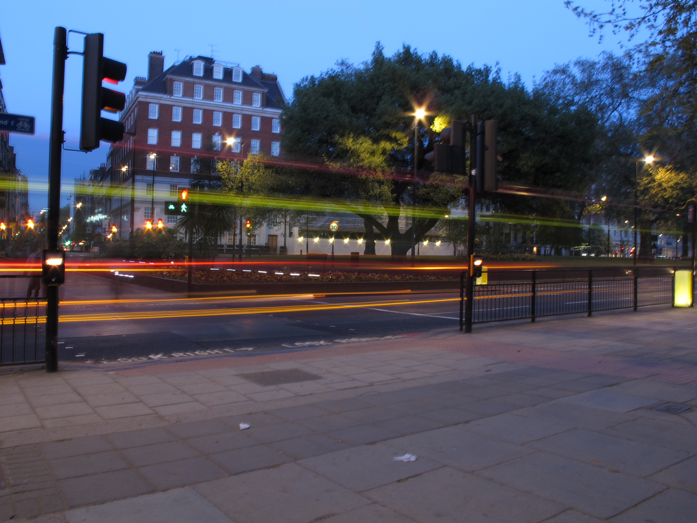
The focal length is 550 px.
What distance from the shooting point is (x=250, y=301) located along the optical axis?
1850cm

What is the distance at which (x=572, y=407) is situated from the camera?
18.7 ft

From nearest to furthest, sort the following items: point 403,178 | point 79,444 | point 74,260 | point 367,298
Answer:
point 79,444 → point 367,298 → point 403,178 → point 74,260

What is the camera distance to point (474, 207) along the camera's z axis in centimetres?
1097

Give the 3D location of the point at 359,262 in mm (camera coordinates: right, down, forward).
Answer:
(629, 67, 30641)

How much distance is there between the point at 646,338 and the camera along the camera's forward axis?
10500 mm

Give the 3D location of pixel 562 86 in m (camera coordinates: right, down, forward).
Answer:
(16.09, -13.11, 41.62)

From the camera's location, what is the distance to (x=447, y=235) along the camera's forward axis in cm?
3934

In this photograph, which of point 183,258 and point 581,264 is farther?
point 581,264

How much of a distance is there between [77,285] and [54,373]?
20391 mm

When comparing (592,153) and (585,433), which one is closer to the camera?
(585,433)

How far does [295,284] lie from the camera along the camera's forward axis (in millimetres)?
21562

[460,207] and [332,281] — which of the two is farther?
[460,207]

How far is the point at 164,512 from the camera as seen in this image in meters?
3.34

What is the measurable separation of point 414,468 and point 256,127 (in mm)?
68636

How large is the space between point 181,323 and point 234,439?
874 cm

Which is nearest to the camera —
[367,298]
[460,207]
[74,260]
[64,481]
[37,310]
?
[64,481]

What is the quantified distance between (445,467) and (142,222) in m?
65.8

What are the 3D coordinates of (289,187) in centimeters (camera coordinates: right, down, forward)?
(-306, -386, 2880)

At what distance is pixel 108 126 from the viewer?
6730mm

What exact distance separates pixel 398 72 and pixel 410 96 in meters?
1.25

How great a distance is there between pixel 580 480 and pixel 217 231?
71.9ft

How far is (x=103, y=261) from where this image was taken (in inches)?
1441
